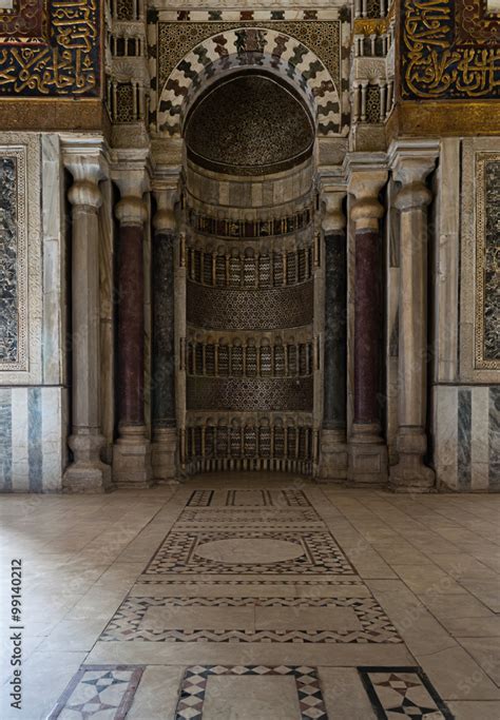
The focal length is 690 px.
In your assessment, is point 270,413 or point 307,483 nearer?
point 307,483

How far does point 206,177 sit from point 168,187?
1.80 meters

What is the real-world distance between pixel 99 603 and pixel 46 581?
519mm

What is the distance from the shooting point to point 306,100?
30.0 ft

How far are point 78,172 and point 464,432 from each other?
16.8ft

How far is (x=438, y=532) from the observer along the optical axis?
17.3ft

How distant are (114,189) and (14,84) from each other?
161cm

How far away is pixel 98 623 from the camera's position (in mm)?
3176

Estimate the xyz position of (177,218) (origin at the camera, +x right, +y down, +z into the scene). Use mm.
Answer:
(-958, -1874, 9156)

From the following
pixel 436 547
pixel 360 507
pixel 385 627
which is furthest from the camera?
pixel 360 507

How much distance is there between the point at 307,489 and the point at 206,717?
18.9ft

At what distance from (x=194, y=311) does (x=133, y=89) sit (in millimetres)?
3109

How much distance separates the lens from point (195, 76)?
8789 millimetres

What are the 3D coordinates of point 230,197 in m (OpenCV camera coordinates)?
(-0.30, -2.51, 10.67)

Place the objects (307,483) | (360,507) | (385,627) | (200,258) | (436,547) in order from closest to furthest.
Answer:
(385,627)
(436,547)
(360,507)
(307,483)
(200,258)

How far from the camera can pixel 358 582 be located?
12.8ft

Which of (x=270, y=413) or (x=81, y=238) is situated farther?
(x=270, y=413)

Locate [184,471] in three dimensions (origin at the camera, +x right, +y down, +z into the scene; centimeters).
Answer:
(-87, 147, 906)

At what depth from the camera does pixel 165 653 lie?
283 cm

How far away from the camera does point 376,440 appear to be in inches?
320

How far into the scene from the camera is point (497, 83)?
24.7 feet

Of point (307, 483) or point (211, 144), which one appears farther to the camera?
point (211, 144)

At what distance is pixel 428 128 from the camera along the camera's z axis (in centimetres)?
761
